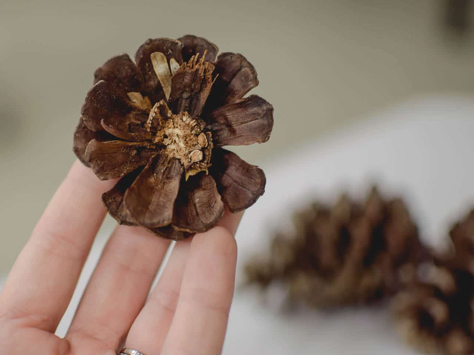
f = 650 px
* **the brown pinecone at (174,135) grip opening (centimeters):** 6.6
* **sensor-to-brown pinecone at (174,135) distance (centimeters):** 22.3
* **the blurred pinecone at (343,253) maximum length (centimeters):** 7.0
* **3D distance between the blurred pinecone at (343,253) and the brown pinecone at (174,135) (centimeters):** 9.1
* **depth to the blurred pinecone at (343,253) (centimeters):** 26.3
